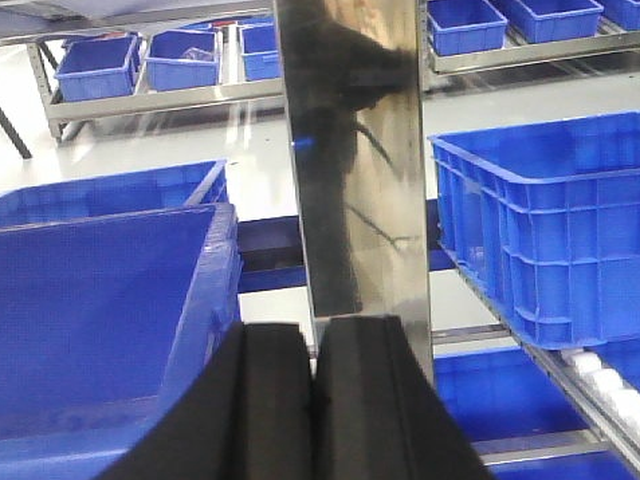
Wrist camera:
Let me know the depth of the spot at pixel (289,353). Report lengths in centimeters.
around 10.6 cm
Using depth, how far is the spot at pixel (289,353) from the spot at pixel (397,461), in centimeters?
around 2.8 cm
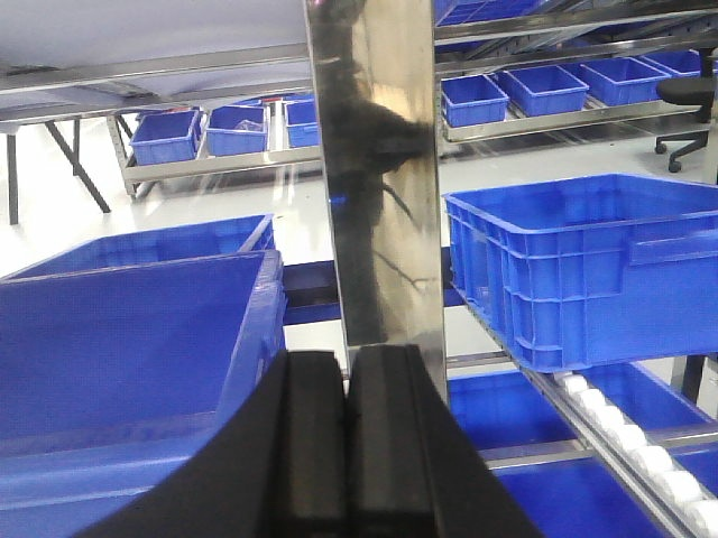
Let me know the depth of the spot at pixel (160,246). Report lengths in centimeters.
around 93.1 cm
Using depth, how far is the spot at pixel (160,246) from the spot at pixel (361,518), in centimeters?
around 91.1 cm
